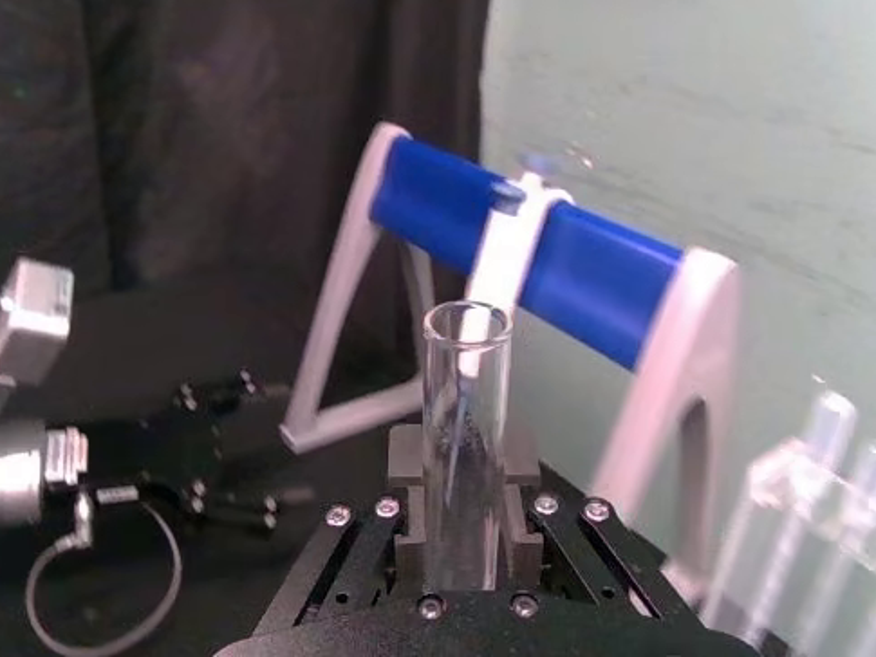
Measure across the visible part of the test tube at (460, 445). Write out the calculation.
True span ~ 1.6 cm
Edges: (422, 445), (502, 446)
Span in pixels = sqrt((502 - 422)**2 + (446 - 445)**2) = 80 px
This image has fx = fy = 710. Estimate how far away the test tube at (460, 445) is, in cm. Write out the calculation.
Depth = focal length * true span / span in pixels = 710 * 1.6 / 80 = 14.2 cm
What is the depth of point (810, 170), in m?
0.67
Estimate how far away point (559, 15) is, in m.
0.86
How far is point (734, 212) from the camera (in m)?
0.74
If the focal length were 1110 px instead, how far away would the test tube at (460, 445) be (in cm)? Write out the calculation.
Depth = focal length * true span / span in pixels = 1110 * 1.6 / 80 = 22.2 cm
